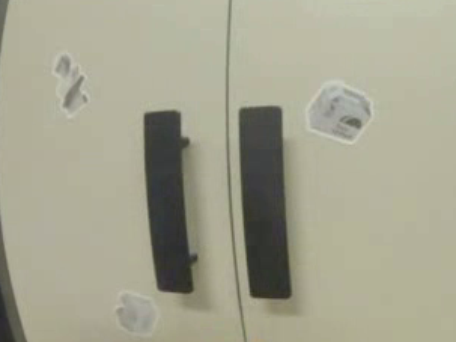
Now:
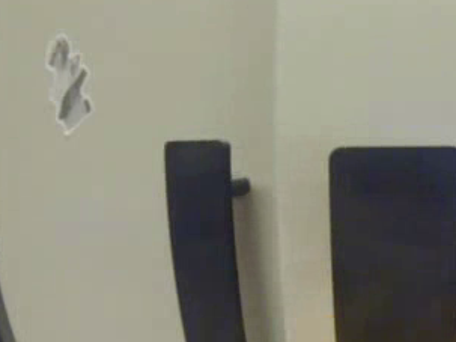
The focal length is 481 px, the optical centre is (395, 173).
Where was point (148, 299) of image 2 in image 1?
[121, 223]
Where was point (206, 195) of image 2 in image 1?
[166, 143]
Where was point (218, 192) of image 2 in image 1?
[173, 144]
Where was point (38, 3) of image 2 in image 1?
[43, 31]
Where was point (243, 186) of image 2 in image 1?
[186, 141]
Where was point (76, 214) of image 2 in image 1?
[72, 172]
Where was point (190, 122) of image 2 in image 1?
[153, 108]
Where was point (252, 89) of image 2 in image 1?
[190, 87]
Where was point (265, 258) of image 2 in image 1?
[197, 186]
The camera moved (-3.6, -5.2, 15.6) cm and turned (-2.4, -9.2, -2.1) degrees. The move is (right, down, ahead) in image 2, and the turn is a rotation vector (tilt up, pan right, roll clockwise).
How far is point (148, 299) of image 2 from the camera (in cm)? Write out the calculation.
Match in image 1: (121, 223)
Lens distortion: too large to triangulate
Depth by eye ≈ 22.8 cm
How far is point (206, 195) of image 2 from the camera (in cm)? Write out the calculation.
Match in image 1: (166, 143)
Lens distortion: too large to triangulate
Depth by eye ≈ 17.8 cm
